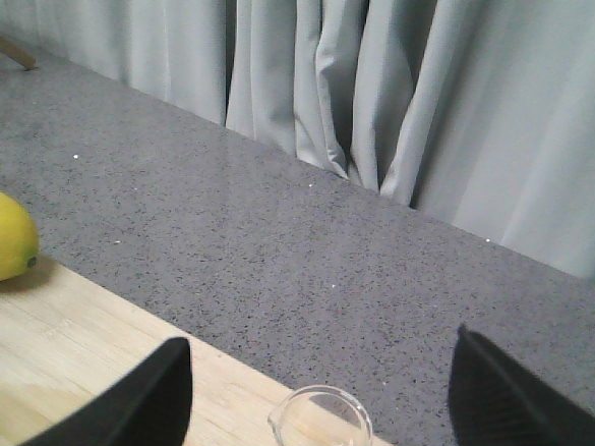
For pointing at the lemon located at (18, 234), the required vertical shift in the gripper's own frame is down.
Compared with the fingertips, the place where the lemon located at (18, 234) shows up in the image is higher.
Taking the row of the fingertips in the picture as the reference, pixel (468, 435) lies below it.
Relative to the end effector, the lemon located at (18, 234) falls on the left.
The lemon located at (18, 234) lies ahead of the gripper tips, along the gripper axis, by 23.1 centimetres.
